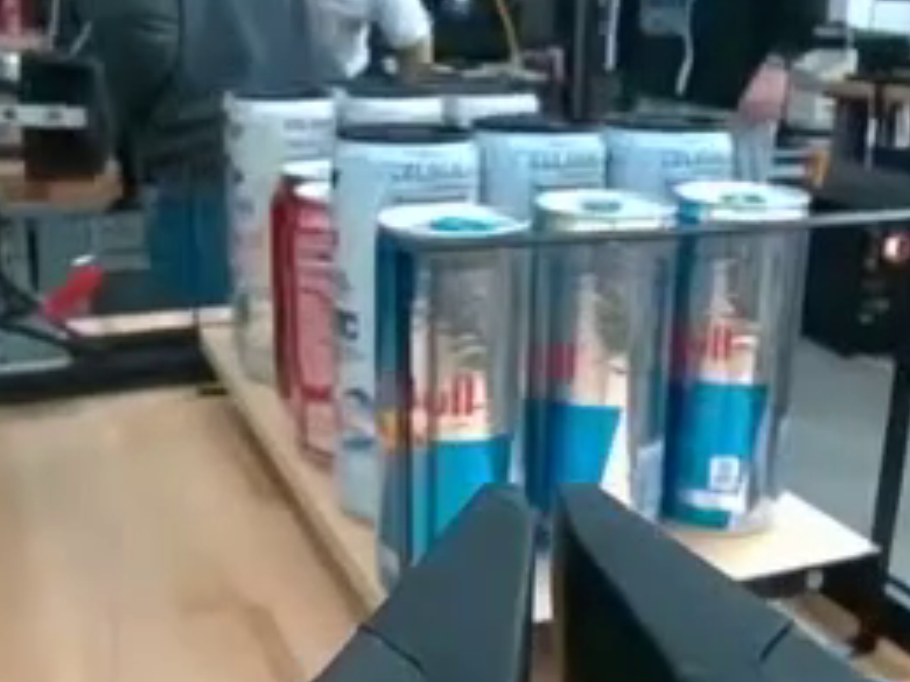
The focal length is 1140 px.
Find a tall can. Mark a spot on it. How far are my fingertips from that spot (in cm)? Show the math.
Where the fingertips would meet: pixel (561, 542), depth ≈ 10.9 cm
Tall can: pixel (743, 271), depth ≈ 41.5 cm
Forward = object depth - fingertip depth = 41.5 - 10.9 = 30.6 cm
Right of the fingertips ≈ 9.6 cm
Down from the fingertips ≈ -4.7 cm
Total distance = sqrt(forward^2 + right^2 + down^2) = sqrt(30.6^2 + 9.6^2 + (-4.7)^2) = 32.4 cm
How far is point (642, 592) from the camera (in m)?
0.08
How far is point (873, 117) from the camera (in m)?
3.81
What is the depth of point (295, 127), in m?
0.58
